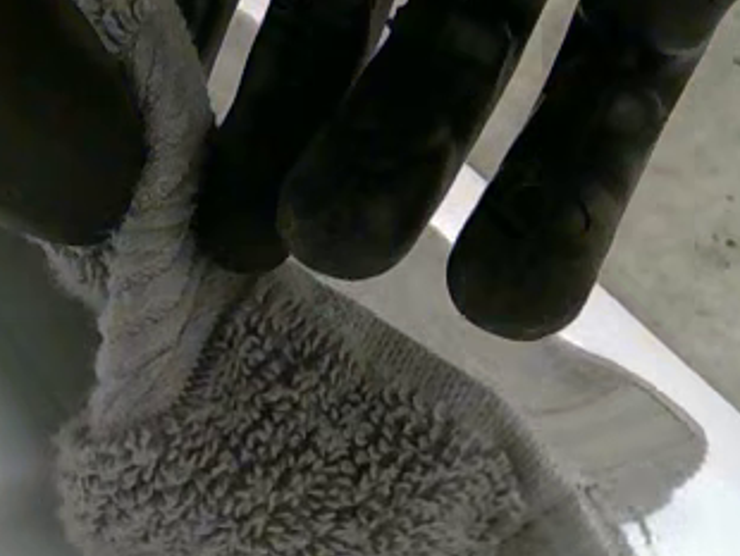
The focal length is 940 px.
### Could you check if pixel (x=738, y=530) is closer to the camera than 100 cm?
Yes

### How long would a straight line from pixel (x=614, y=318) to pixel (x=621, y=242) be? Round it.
Roughly 7 cm.

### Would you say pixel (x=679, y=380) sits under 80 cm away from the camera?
Yes

